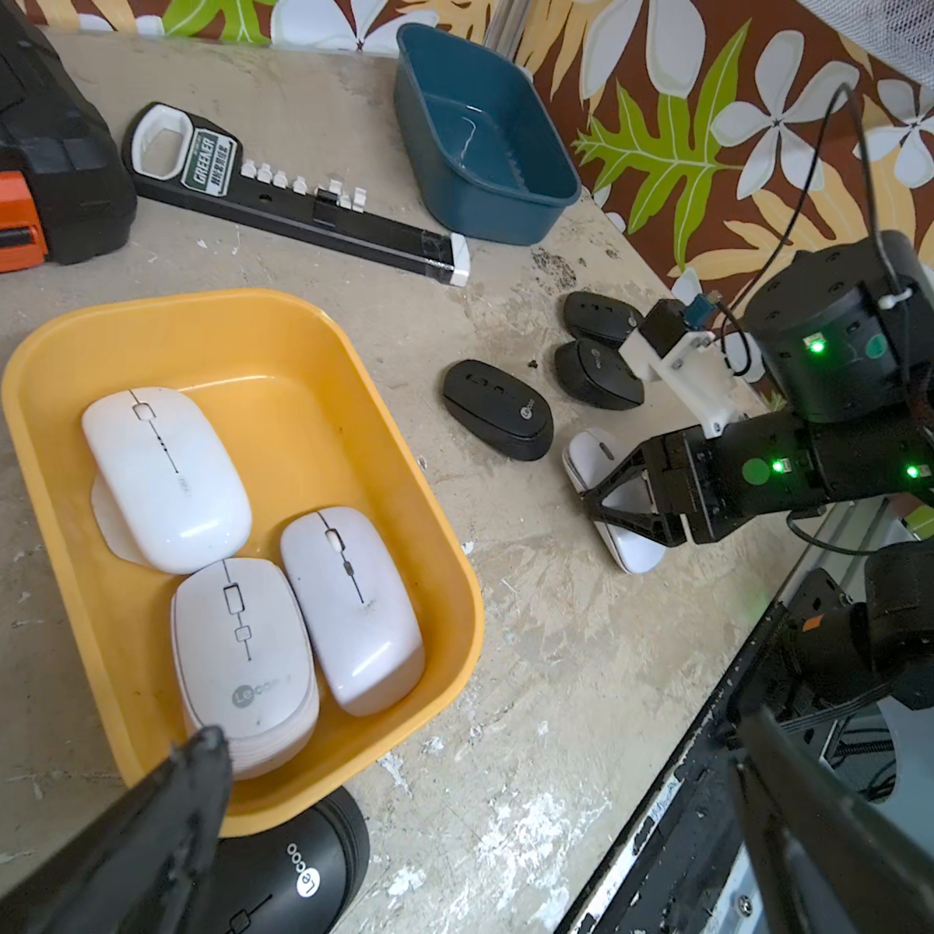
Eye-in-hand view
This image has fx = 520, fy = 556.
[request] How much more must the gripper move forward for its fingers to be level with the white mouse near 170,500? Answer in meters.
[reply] 0.167m
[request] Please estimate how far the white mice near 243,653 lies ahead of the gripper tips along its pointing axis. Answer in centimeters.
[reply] 12.1cm
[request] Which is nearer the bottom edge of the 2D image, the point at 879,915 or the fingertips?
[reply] The point at 879,915
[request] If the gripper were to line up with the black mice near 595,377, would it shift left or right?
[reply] Right
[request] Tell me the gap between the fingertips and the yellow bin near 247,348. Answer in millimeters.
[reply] 311mm
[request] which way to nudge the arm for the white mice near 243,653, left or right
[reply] Left
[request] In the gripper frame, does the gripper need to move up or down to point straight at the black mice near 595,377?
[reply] Down
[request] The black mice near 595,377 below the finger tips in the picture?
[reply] No
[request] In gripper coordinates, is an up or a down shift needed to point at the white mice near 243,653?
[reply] Down
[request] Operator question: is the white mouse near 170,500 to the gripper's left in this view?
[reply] Yes
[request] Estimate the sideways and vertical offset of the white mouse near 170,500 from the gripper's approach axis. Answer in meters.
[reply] 0.166m to the left, 0.051m down
